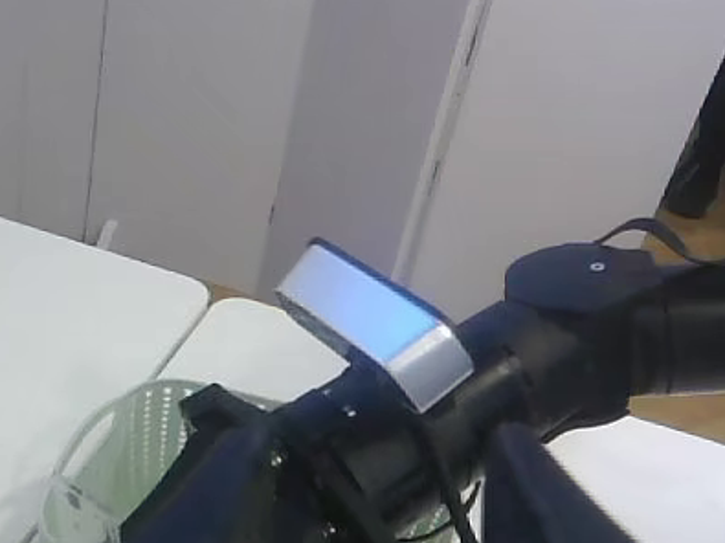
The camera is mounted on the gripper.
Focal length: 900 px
depth check: the surface at (x=525, y=391) vs the basket at (x=142, y=452), which is farther The basket at (x=142, y=452) is more distant.
distance from camera to the surface at (x=555, y=123)? (in m) Its depth is about 1.5 m.
what is distance of the surface at (x=426, y=321) to the camera
(in m) I'd estimate 0.3 m.
How much distance separates the camera from the surface at (x=426, y=35)? (in m) Roughly 1.5 m.
Does the gap between the lens and the surface at (x=516, y=127) exceed 0.7 m? Yep
Which sits closer to the camera, the surface at (x=703, y=228) or the surface at (x=582, y=99), in this frame? The nearer one is the surface at (x=582, y=99).
